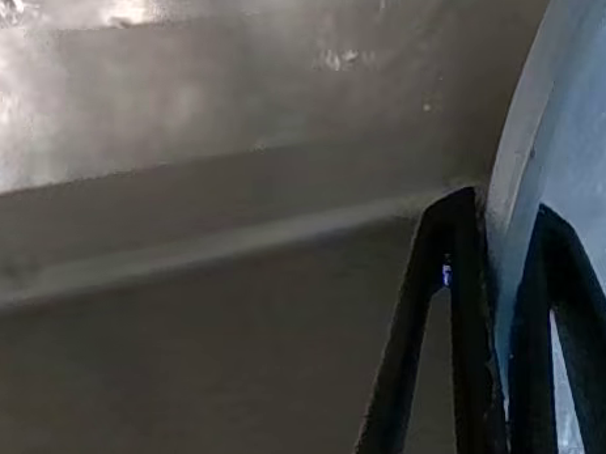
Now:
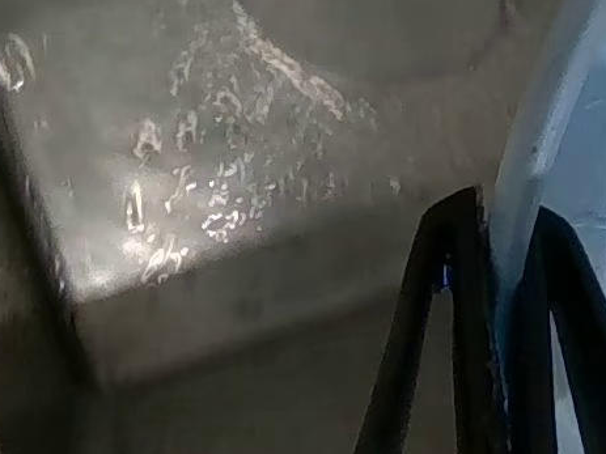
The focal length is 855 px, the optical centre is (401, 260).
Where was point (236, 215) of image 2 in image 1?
out of view
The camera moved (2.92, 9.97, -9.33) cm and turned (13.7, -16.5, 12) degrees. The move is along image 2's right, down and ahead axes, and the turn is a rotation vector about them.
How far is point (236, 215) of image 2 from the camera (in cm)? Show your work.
In image 1: out of view, so can't triangulate
Depth ≈ 45.5 cm
